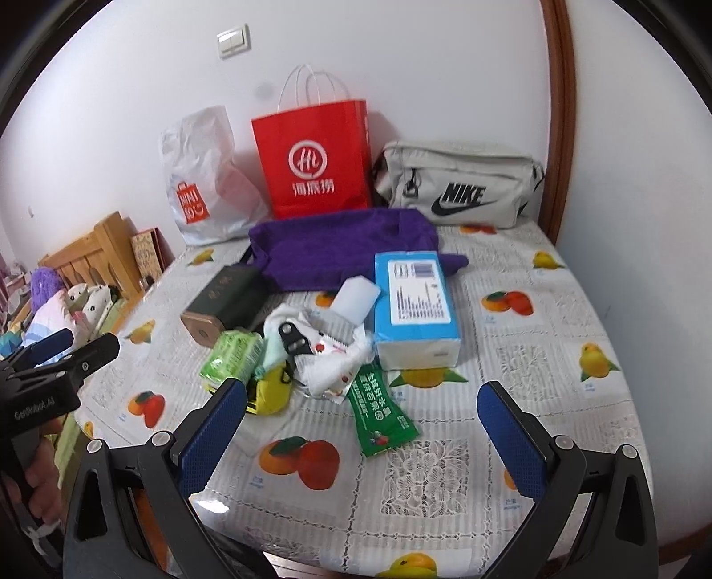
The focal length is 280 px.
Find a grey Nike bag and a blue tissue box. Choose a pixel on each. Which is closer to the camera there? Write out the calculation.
Grey Nike bag: pixel (456, 184), depth ≈ 49.4 cm
Blue tissue box: pixel (416, 324), depth ≈ 28.1 cm
Depths: 28.1 < 49.4
Closer: blue tissue box
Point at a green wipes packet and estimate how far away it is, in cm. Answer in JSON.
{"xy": [236, 352], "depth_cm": 27.2}
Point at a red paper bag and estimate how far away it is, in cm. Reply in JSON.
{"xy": [315, 151], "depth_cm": 49.8}
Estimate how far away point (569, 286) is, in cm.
38.0
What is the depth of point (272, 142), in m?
0.491
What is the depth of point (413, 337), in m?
0.271
